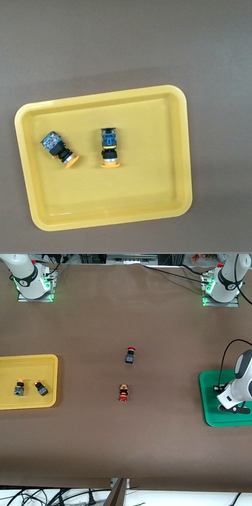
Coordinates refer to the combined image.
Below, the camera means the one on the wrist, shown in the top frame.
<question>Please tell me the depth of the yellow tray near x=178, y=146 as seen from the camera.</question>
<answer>I'd estimate 53.3 centimetres.</answer>
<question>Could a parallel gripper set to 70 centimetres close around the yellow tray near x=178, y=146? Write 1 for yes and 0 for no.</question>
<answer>1</answer>
